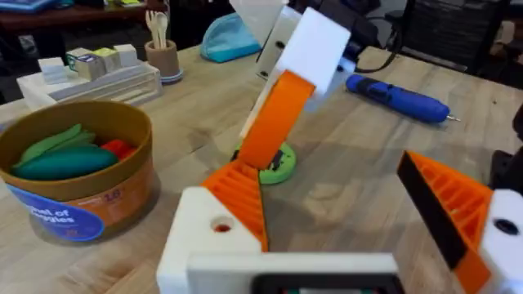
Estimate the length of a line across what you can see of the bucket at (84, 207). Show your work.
Physical span ≈ 15.3 cm
Edge pixels: (73, 103), (79, 241)
Span in the image = √((79 - 73)² + (241 - 103)²) = 138 px
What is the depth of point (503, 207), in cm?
10.9
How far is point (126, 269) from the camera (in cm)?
29.0
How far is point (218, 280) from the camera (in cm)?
8.3
